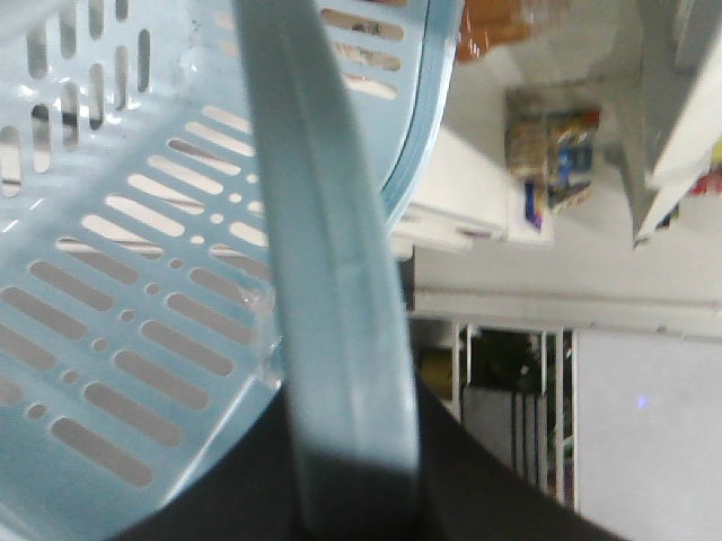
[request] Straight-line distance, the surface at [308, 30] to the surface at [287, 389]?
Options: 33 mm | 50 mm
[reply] 50 mm
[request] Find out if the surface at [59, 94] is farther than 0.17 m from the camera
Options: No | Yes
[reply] Yes
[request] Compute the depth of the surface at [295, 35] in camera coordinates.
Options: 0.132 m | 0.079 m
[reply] 0.079 m
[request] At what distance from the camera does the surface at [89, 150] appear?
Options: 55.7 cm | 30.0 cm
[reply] 30.0 cm
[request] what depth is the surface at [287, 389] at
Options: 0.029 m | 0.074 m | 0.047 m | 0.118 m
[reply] 0.074 m
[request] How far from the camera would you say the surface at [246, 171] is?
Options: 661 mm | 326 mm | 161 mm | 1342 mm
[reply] 326 mm
